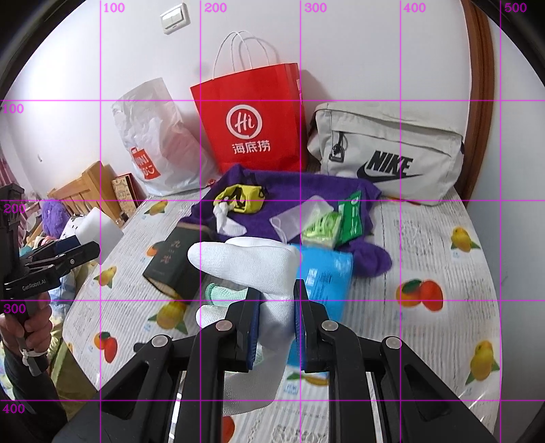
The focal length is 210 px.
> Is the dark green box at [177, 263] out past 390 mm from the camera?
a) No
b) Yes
a) No
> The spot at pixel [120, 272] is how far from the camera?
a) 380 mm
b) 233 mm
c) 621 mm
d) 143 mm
a) 380 mm
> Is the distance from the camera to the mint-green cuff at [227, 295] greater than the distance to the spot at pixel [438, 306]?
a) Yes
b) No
b) No
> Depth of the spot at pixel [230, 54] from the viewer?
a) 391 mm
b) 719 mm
a) 391 mm
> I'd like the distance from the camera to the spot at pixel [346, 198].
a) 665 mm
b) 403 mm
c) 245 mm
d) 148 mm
b) 403 mm
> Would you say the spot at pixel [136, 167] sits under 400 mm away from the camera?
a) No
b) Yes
a) No
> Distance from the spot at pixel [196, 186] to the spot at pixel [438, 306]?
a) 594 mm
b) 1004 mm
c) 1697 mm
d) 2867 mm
a) 594 mm
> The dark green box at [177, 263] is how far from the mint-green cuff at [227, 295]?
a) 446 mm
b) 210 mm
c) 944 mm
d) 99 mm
b) 210 mm
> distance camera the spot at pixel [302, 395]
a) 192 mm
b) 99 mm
a) 192 mm
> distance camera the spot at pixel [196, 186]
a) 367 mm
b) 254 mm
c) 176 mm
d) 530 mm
d) 530 mm
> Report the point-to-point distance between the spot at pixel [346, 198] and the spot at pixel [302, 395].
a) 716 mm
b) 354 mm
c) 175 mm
b) 354 mm
